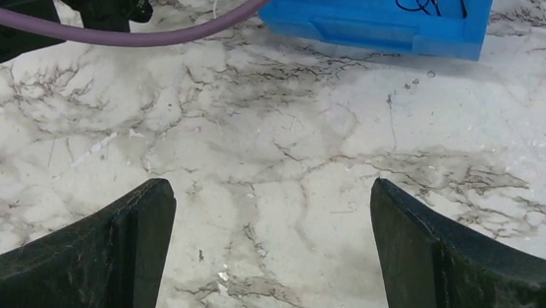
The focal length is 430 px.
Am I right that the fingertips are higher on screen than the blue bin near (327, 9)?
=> No.
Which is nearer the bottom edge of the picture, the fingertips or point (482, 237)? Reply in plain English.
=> Point (482, 237) is nearer the bottom of the picture than the fingertips.
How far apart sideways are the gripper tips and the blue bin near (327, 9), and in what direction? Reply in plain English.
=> The TCP must translate sideways to align with the blue bin near (327, 9), by 0.034 m to the right.
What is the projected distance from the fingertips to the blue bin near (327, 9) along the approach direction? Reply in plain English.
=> For the fingertips to be even with the blue bin near (327, 9), the arm must advance 0.171 m.
